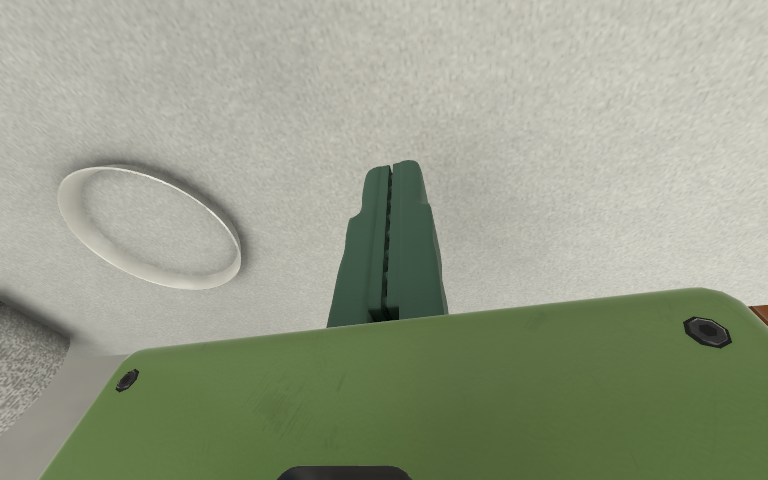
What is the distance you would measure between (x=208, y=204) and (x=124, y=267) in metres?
0.174

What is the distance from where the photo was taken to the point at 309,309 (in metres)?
0.438

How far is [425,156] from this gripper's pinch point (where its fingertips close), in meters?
0.132

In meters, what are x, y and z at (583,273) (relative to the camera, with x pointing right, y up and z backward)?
(0.245, -0.041, -0.362)

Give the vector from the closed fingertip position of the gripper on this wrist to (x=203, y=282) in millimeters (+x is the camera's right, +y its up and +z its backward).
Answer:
(-245, -92, -246)

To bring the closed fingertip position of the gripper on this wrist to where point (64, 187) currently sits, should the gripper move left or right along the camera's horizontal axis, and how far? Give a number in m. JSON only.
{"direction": "left", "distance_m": 0.315}

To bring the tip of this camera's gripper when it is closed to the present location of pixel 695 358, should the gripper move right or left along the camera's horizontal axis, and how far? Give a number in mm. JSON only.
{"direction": "right", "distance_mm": 31}

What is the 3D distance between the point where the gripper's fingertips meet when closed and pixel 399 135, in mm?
122

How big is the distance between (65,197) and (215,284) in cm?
16.6

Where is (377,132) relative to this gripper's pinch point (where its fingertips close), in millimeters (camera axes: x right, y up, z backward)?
(-12, 55, -109)

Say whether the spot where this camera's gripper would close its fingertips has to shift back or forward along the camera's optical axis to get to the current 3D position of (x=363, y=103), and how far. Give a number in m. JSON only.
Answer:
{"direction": "forward", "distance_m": 0.093}

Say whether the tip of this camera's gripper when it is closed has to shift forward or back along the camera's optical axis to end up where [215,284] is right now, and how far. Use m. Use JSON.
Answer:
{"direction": "forward", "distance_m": 0.239}

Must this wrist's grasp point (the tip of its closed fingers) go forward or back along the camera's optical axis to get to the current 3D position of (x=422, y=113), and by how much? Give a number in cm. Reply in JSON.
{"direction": "forward", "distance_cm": 9.6}

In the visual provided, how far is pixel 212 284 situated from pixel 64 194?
0.166 metres

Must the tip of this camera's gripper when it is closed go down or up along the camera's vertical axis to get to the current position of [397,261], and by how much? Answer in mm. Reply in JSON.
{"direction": "down", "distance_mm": 42}

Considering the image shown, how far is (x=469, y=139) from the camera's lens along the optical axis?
251 millimetres

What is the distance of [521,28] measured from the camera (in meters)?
0.198

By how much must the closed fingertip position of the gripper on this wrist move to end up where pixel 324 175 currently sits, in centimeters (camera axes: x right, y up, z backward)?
(-6.3, 2.5, -13.9)

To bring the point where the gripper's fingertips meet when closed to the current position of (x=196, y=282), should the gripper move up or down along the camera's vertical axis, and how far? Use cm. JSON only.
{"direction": "down", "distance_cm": 9.2}

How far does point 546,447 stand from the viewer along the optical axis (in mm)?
33
